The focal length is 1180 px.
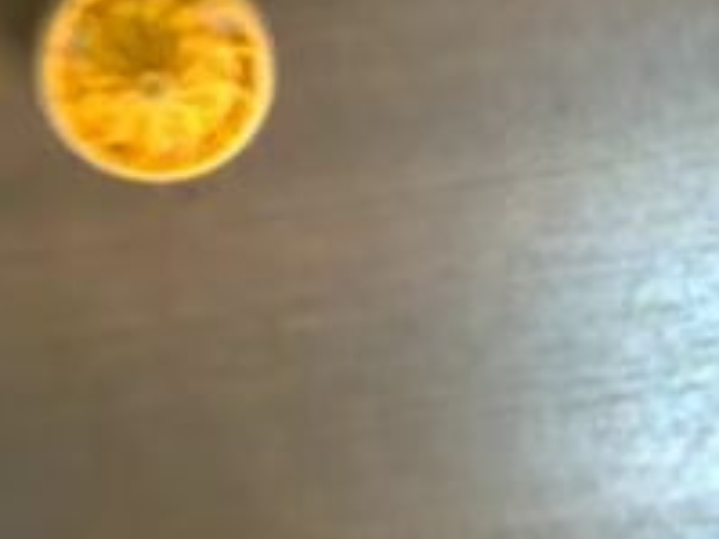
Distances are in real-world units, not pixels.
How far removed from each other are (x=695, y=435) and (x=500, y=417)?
5.8 cm

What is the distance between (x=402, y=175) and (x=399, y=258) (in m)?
0.023

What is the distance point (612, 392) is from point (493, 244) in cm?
6.0

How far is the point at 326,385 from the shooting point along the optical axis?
0.323m

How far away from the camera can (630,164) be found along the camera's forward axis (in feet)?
1.006

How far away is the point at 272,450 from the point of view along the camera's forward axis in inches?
13.02

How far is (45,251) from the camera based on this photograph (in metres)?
0.295

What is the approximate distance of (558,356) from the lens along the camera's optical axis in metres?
0.329

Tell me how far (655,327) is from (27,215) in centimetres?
17.1

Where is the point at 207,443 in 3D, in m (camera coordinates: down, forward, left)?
(0.047, 0.327, 0.043)

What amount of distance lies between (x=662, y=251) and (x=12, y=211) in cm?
17.0

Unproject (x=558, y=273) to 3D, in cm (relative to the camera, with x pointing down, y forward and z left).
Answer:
(0.0, 31.7, -5.2)

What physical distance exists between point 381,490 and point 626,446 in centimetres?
7.1

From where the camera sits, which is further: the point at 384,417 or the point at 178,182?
the point at 384,417

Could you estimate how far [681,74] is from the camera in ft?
0.975

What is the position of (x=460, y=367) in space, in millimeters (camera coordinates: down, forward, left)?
(26, 327, -27)

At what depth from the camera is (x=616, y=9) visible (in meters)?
0.287

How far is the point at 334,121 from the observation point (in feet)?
0.950

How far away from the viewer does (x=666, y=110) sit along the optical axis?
11.86 inches
